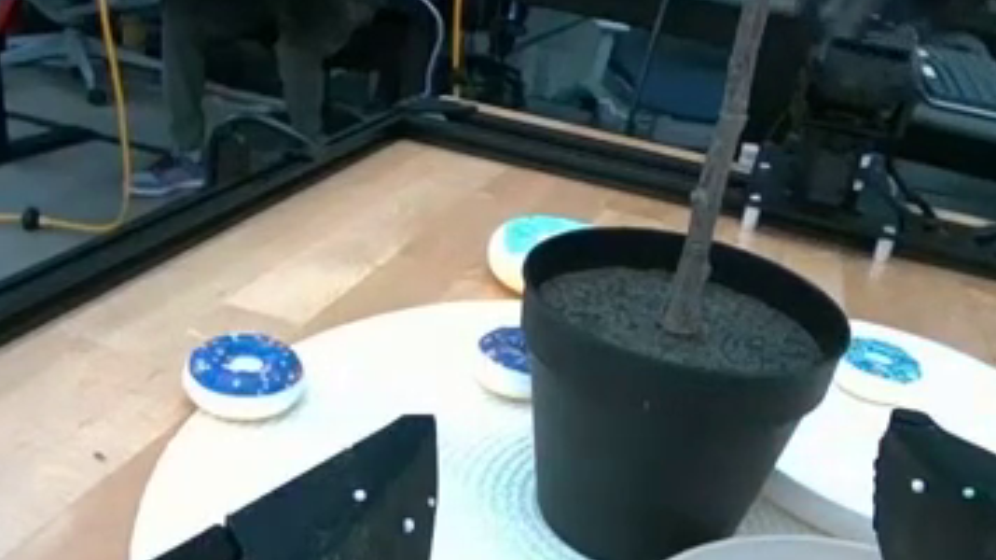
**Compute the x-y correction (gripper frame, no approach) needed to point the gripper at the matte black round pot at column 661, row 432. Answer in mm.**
right 17, then down 88

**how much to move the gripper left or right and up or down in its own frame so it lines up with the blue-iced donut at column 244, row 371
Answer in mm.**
left 154, then down 105

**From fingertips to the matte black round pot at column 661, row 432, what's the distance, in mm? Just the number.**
194

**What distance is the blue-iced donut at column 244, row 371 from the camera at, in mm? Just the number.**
388

